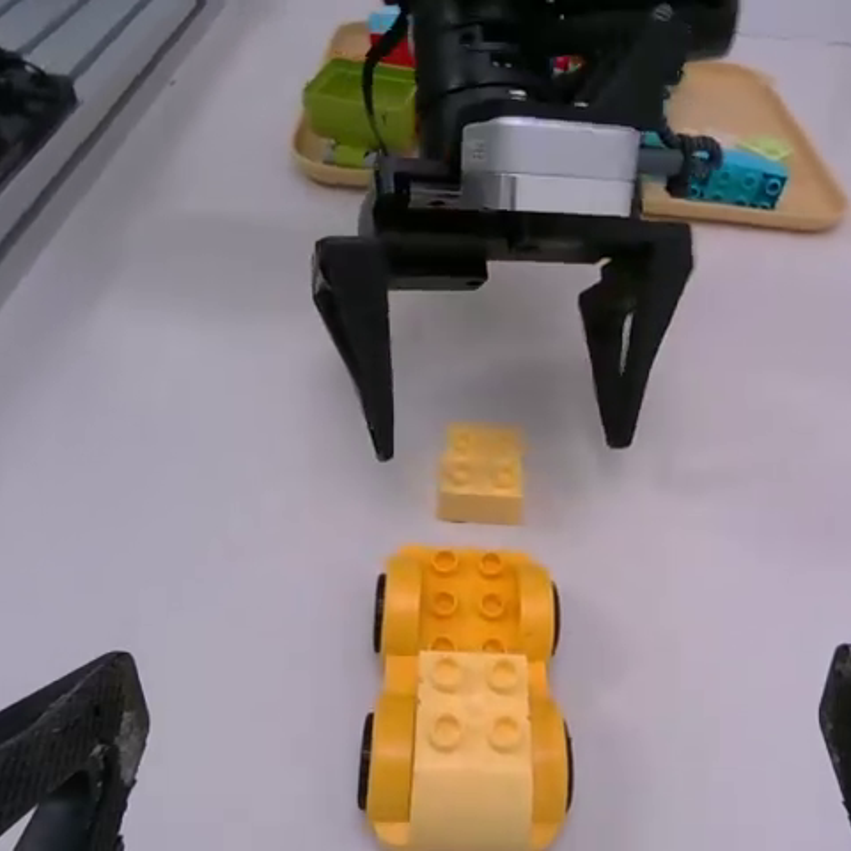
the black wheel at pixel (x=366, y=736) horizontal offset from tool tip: 3.4 cm left
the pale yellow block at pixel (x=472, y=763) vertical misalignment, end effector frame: 8.6 cm down
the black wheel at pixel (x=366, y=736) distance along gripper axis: 7.0 cm
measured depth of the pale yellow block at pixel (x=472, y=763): 18.4 cm
